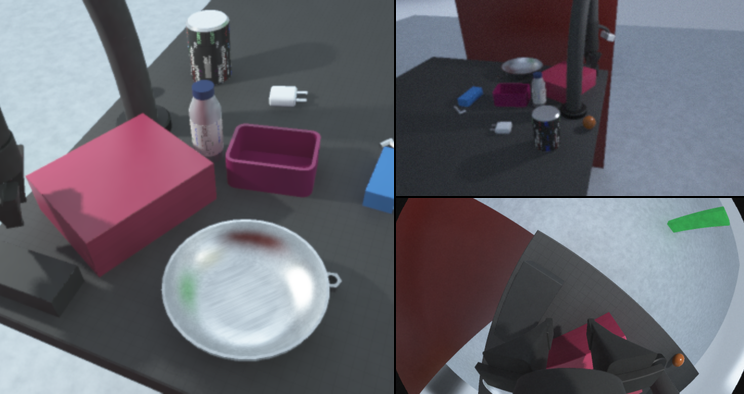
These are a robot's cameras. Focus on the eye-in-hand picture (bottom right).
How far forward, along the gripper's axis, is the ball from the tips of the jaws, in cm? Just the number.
2.0

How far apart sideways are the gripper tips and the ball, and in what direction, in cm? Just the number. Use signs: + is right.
29.3

